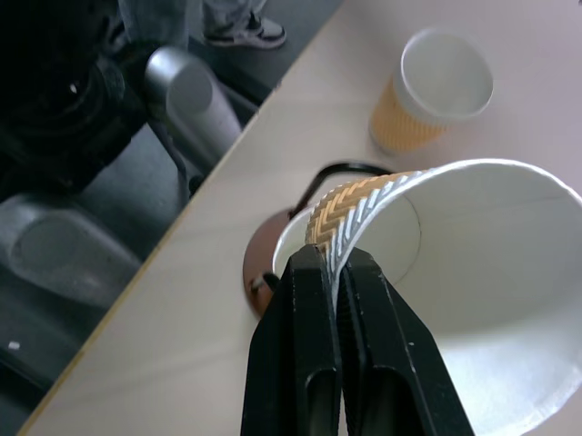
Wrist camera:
<question>depth of the spot at pixel (464, 113) relative to the spot at pixel (390, 300), how much more</question>
<answer>approximately 201 millimeters</answer>
<question>Estimate the true distance between the spot at pixel (477, 59) and the spot at pixel (145, 323).</question>
<answer>approximately 317 millimeters</answer>
<question>Can you see whether the spot at pixel (145, 323) or the spot at pixel (88, 154) is farther from the camera?</question>
<answer>the spot at pixel (88, 154)</answer>
<question>Find which of the spot at pixel (311, 339) and the spot at pixel (123, 378) lies farther from the camera.</question>
<answer>the spot at pixel (123, 378)</answer>
<question>Give me the range from the camera to the spot at pixel (477, 59).</question>
<answer>approximately 264 millimeters</answer>
<question>Roughly how far is the spot at pixel (88, 154) from the spot at pixel (464, 113) in the actual scene?</question>
<answer>approximately 352 millimeters</answer>
<question>How far apart are the spot at pixel (123, 378) and the spot at pixel (311, 339) in real space, point to point?</question>
<answer>approximately 250 millimeters</answer>
